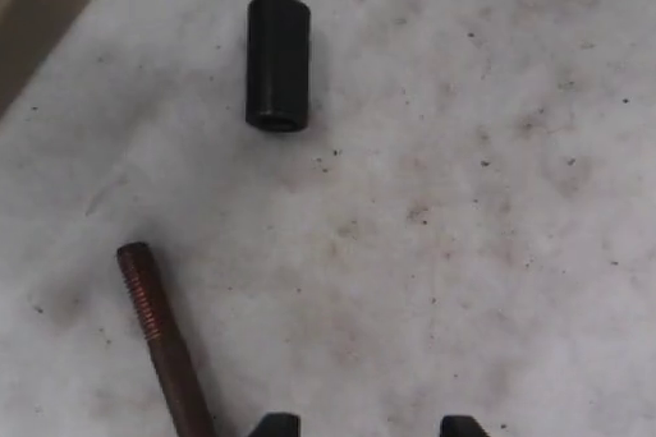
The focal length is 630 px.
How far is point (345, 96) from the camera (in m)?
0.192
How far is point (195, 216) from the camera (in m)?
0.182
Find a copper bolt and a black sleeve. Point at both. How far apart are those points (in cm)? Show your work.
Copper bolt: pixel (165, 357), depth ≈ 17.0 cm
Black sleeve: pixel (276, 64), depth ≈ 17.3 cm
Difference across the image ≈ 8.5 cm
Depth difference = 17.3 − 17.0 = 0.3 cm
Distance = √(difference across the image² + depth difference²) = √(8.5² + 0.3²) = 8.5 cm
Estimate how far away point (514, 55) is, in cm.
20.3
